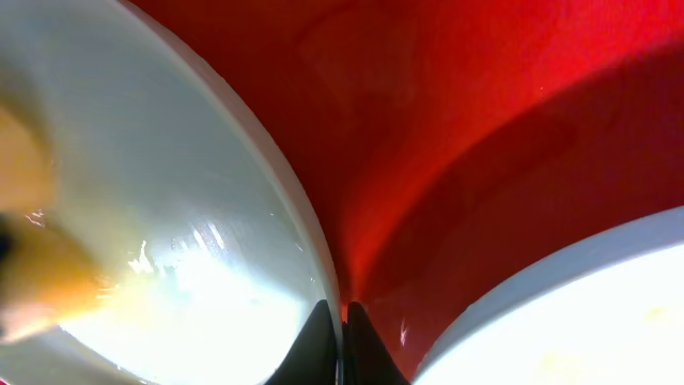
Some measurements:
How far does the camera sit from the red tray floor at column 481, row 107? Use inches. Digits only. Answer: 2.9
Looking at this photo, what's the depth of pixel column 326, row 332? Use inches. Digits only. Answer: 2.9
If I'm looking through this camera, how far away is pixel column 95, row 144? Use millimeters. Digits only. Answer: 97
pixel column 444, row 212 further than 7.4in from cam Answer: no
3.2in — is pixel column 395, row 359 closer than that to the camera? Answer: no
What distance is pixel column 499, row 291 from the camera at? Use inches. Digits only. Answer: 3.4
